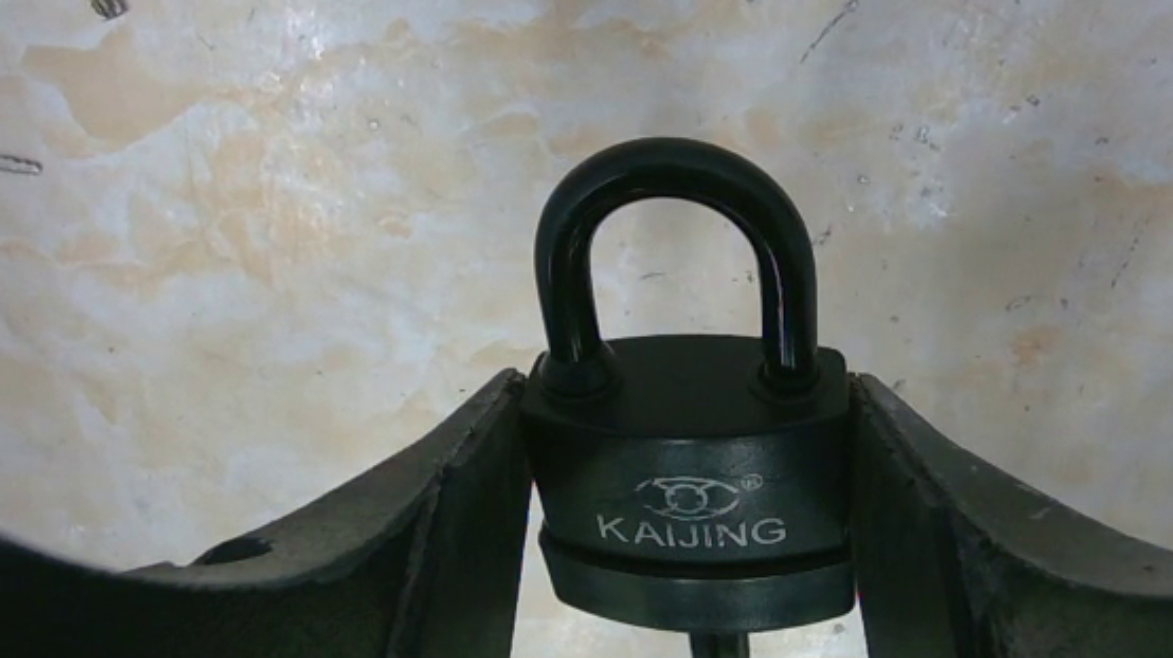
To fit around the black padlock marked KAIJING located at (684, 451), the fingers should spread 2.1 in.
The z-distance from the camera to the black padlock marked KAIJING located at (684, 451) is 4.8 in.
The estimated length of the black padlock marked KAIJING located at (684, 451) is 3.0 in.
